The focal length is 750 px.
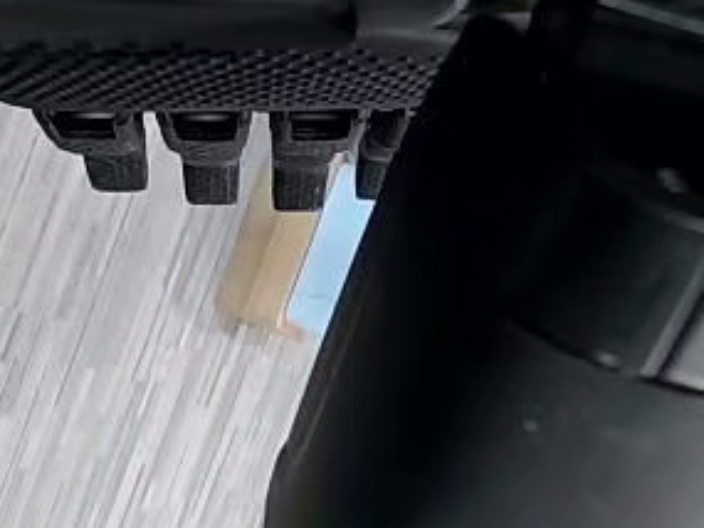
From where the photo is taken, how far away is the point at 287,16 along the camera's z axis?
0.199ft

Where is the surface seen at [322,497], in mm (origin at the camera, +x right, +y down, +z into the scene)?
(-3, 24, 77)

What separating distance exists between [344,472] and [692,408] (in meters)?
0.031

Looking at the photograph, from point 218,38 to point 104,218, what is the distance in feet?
4.378

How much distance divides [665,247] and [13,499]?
58.04 inches

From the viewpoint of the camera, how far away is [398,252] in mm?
67

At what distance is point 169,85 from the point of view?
0.311 feet

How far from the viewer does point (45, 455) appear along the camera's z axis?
4.485 ft

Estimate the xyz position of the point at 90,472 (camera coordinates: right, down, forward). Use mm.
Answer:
(-570, 457, 1574)

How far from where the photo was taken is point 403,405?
68 mm

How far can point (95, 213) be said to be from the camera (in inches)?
50.74

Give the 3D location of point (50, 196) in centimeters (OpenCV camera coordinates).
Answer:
(-48.2, -10.7, 114.8)

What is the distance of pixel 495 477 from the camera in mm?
67

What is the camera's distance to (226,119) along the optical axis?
0.139 metres

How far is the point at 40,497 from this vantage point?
1.402 meters

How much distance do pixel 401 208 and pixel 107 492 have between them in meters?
1.807

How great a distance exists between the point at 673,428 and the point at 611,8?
0.033 meters
